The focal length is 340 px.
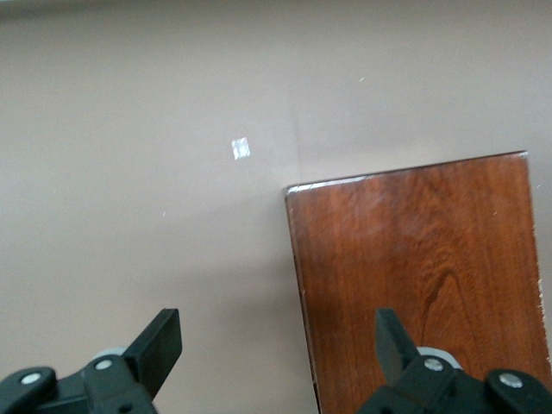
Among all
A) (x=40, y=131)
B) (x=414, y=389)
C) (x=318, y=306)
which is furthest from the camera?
(x=40, y=131)

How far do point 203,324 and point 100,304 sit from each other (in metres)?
0.17

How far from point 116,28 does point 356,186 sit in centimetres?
47.5

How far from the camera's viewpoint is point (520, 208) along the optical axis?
0.35m

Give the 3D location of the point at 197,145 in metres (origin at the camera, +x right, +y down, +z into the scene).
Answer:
(-0.132, -0.107, 0.546)

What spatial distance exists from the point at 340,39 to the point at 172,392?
651 millimetres

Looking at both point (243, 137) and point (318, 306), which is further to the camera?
point (243, 137)

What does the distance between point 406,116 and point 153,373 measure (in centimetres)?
54.4

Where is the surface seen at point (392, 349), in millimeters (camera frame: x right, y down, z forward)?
(41, 50, 121)

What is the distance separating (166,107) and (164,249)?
23.3 centimetres

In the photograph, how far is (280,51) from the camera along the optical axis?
0.54m

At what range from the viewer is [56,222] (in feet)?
1.79

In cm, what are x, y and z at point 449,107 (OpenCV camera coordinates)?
(28.5, -17.2, 55.2)

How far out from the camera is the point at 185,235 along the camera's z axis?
0.55 metres

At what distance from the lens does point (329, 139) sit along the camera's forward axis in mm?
551

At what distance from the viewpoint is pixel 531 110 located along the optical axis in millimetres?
556

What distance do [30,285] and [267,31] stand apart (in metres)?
0.57

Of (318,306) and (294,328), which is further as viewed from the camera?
(294,328)

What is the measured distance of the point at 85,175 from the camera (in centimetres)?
54.4

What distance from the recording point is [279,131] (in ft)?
1.80

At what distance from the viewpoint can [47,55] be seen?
1.754 feet

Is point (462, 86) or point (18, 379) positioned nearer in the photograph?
point (18, 379)

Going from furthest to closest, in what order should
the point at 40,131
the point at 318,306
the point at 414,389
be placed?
the point at 40,131 > the point at 318,306 > the point at 414,389
